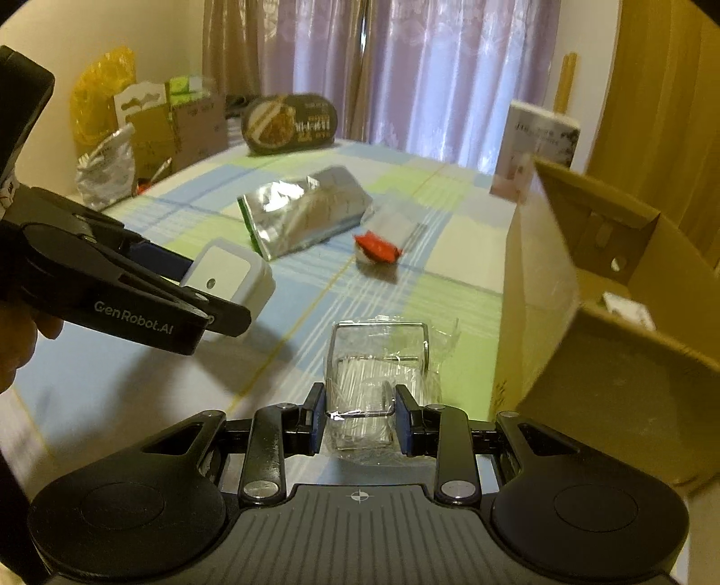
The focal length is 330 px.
### Tell me how far it is between pixel (192, 357) and pixel (457, 127). Use centimeters. Round it. Leave out the unit.
149

### Please verify whether the lens is less than 40 centimeters from pixel (377, 345). True or false?
true

### Which of these is closer to the viewer: pixel (230, 187) or pixel (102, 174)?
pixel (230, 187)

### Can you estimate how far pixel (380, 214) is from pixel (230, 187), in centimeters? Round it. Leave out the unit.
26

### I need to know which is nearer the camera, pixel (457, 127) or pixel (192, 357).
pixel (192, 357)

### For this image, determine the depth of pixel (380, 214). Use centimeters. Round it. Leave out the unit.
43

### What's the range from the camera to pixel (330, 307), in centimeters? Round it. Leave out the unit.
30

